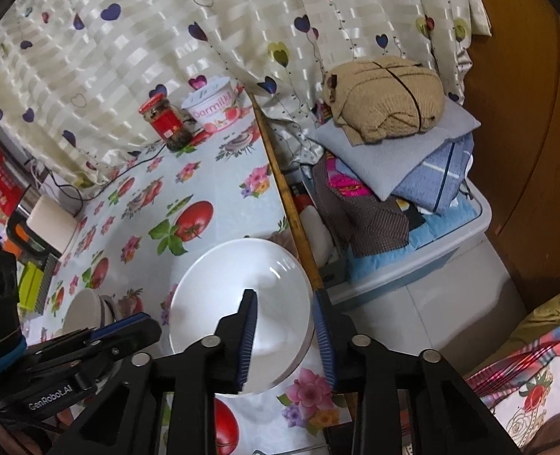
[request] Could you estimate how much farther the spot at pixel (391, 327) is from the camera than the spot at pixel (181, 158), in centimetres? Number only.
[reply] 27.4
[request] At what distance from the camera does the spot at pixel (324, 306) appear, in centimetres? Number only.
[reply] 10.3
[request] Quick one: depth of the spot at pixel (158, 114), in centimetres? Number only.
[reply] 39.5
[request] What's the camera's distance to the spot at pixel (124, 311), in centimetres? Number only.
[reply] 26.5
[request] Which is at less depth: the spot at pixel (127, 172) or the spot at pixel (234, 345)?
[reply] spot at pixel (234, 345)
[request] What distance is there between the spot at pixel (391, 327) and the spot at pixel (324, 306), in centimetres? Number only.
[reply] 79.0
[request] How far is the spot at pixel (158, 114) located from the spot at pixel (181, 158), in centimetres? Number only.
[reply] 11.0
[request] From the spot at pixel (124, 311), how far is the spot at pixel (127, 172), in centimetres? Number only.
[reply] 46.8
